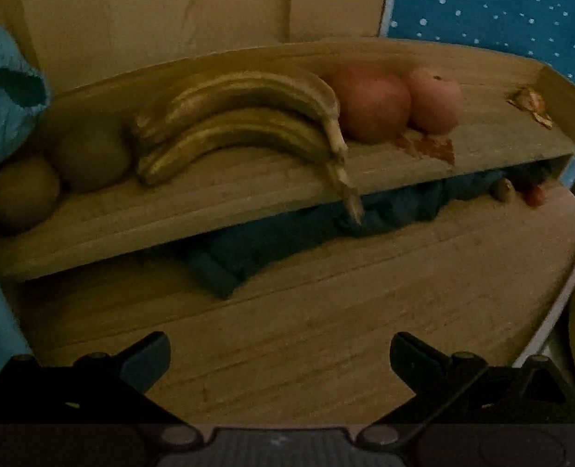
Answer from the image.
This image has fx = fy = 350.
[request] Where along the depth axis is the point at (269,141), counting from the camera, in inches?
[reply] Depth: 9.9 in.
[request] The point at (235,182) — depth, in inches?
[reply] The depth is 9.4 in.
[request] Find the real distance, not the image one, between the point at (555,147) and the point at (235,182). (Unit: inches)
[reply] I'd say 15.2 in.
[request] Check whether the point at (29,108) lies at a greater depth than the point at (524,233).
[reply] no
[request] Which one is farther, camera-wise: the point at (162,398) or the point at (555,147)?
[reply] the point at (555,147)
[request] Please tell me the depth of the point at (405,268) as seen from the camera. (Unit: inches)
[reply] The depth is 11.1 in.
